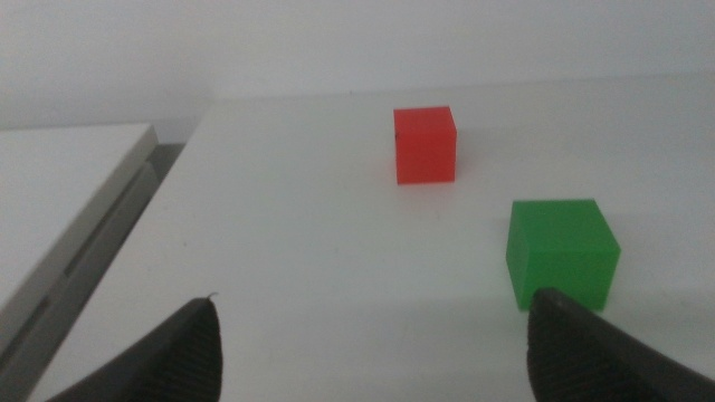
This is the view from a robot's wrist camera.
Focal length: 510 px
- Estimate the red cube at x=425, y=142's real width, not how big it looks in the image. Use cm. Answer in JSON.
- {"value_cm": 5.0}
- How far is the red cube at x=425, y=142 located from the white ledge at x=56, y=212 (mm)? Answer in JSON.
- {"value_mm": 329}
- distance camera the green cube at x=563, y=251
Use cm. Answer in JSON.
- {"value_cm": 28.6}
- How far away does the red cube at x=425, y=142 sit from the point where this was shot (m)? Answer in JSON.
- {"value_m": 0.418}
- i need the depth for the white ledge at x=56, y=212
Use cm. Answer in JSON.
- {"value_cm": 45.0}
